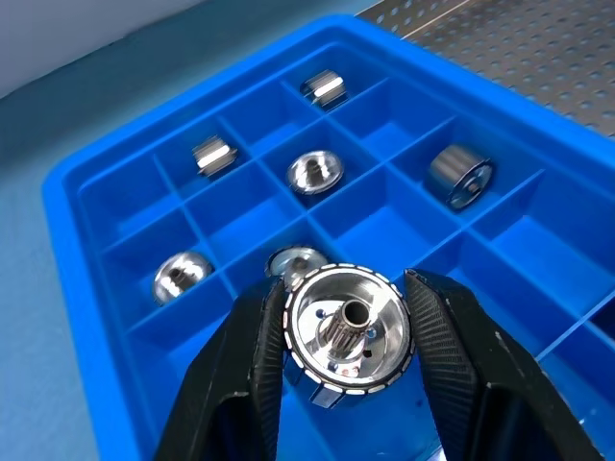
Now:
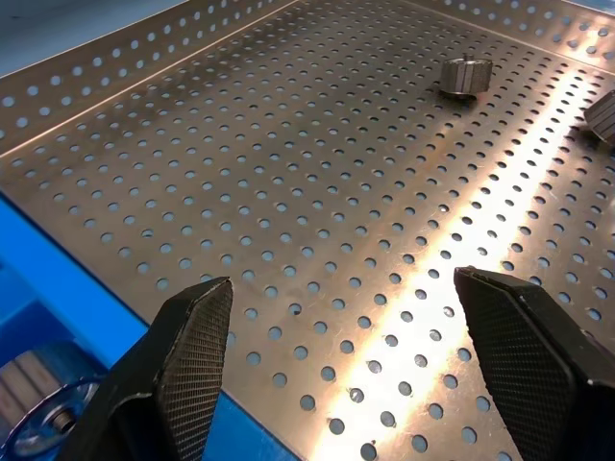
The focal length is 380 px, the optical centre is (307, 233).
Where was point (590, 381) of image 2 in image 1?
on the gripper
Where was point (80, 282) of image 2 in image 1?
[497, 96]
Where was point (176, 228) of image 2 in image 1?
hidden
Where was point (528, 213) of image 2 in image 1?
out of view
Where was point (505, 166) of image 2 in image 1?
out of view
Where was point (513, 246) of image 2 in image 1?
out of view
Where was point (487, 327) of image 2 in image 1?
on the gripper
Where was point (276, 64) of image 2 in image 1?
out of view
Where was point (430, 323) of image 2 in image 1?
out of view
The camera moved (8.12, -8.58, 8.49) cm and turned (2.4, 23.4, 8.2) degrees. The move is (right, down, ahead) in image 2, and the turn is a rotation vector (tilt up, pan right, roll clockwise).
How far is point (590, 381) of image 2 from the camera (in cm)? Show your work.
In image 1: it moves with the camera, so can't triangulate
Depth by eye ≈ 5.7 cm
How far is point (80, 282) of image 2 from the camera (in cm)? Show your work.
In image 1: (497, 96)
Lens distortion: small
Without the rotation = (497, 96) rotated by (-2.4, -23.4, -8.2) degrees = (310, 114)
Parallax in x = 310 - 80 = 230 px
Pixels from centre = 310 - 307 = 3 px
Depth = (focal length · move right - pixels from centre · move ahead) / parallax = (380 · 8.12 - 3 · 8.49) / 230 = (3085.6 - 25.47) / 230 = 3060.13 / 230 = 13.3 cm
